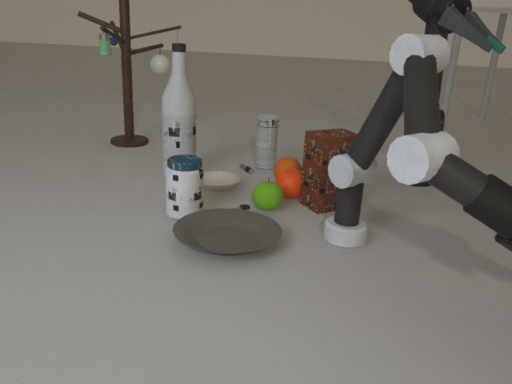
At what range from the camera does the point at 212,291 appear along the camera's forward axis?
0.67 meters

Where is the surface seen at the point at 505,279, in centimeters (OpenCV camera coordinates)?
(38.4, 13.5, 74.0)

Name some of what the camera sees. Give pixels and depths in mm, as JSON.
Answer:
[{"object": "jar", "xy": [184, 186], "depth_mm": 859}, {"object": "ball", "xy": [160, 64], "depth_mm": 1378}]

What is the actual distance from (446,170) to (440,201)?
56.8 cm

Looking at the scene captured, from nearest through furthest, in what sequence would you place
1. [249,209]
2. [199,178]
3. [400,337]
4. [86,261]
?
1. [400,337]
2. [86,261]
3. [199,178]
4. [249,209]

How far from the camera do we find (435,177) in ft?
1.76

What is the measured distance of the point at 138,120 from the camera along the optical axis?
170.9 cm

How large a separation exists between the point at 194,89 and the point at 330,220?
6.010 ft

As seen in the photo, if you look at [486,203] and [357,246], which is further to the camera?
[357,246]

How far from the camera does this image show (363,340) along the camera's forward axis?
0.58 m

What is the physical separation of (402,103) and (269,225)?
12.03 inches

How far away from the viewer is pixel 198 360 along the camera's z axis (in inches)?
20.91

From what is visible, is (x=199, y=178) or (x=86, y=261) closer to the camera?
(x=86, y=261)

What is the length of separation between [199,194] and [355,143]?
0.30m

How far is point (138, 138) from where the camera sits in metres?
1.40

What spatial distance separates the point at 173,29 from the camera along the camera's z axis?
122.4 cm

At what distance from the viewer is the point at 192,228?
0.84m

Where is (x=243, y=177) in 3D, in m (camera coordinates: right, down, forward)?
(-0.030, -0.036, 1.155)
